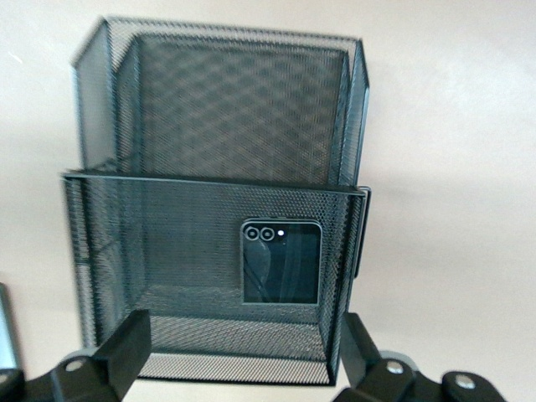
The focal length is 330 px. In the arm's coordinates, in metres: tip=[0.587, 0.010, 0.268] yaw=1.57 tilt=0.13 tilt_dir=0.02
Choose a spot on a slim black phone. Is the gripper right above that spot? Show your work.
Slim black phone: at (281, 249)
Going straight down, the gripper lands at: (256, 234)
Gap right in the image ~ 0.023 m
Gap up in the image ~ -0.013 m
Image right, in the arm's axes = (cos(yaw), sin(yaw)) = (cos(1.57), sin(1.57)) = (0.001, 1.000)
Image up, in the arm's axes = (-sin(yaw), cos(yaw)) = (-1.000, 0.001)
Move = gap right * image right + gap up * image up = 0.023 * (0.001, 1.000) + (-0.013) * (-1.000, 0.001) = (0.013, 0.023) m
Target = tip + move = (0.587, 0.010) + (0.013, 0.023) = (0.600, 0.033) m
Length of the move = sqrt(0.013**2 + 0.023**2) = 0.026 m
Lined up (within 0.02 m)? 0.026 >= 0.02, so no
